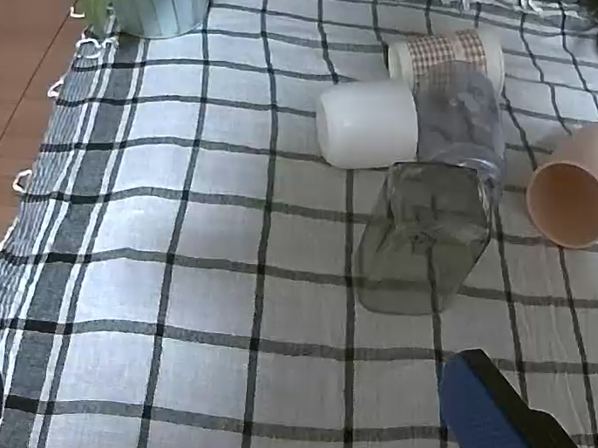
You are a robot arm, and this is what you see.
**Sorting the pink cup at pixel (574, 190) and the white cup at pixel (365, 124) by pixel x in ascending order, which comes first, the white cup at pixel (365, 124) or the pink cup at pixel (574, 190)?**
the white cup

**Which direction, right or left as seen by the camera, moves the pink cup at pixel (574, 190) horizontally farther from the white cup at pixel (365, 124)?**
right

